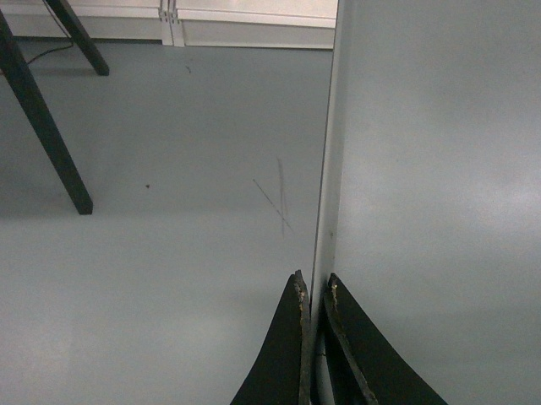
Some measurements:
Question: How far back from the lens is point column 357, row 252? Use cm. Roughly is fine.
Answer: 11

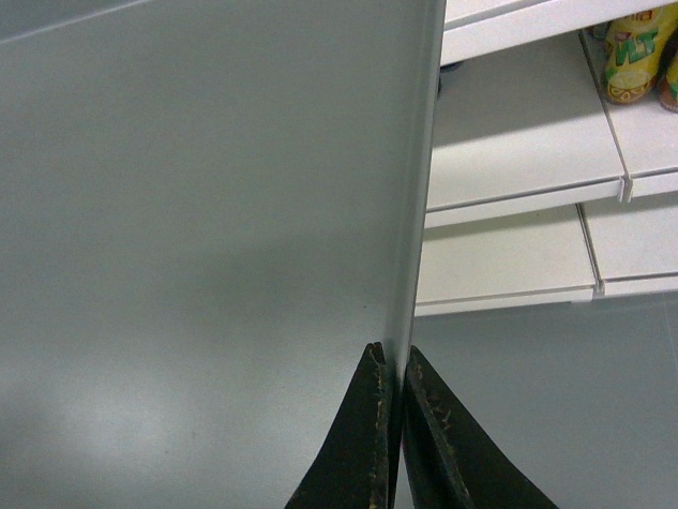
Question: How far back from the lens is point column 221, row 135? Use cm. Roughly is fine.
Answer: 15

